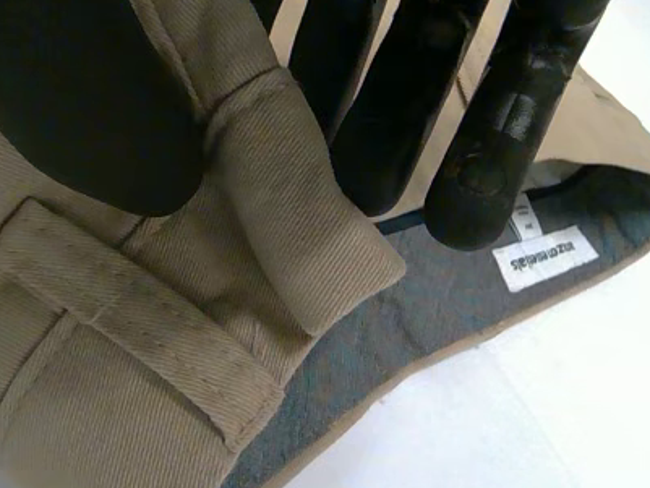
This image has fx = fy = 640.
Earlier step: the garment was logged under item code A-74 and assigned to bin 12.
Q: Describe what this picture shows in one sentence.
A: Black robotic fingers are over a tan garment with a dark grey-blue lining and a white label, lying on a white surface.
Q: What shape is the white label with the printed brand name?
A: It is a rectangle.
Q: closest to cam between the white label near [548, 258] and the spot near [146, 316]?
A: the spot near [146, 316]
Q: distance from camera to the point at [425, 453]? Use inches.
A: approximately 7.3 inches
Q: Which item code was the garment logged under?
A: The garment was logged under item code A-74.
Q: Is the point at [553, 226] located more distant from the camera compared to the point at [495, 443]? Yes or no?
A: yes
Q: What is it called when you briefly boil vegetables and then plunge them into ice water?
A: Blanching
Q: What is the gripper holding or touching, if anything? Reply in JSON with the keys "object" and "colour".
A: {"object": "garment", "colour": "tan"}
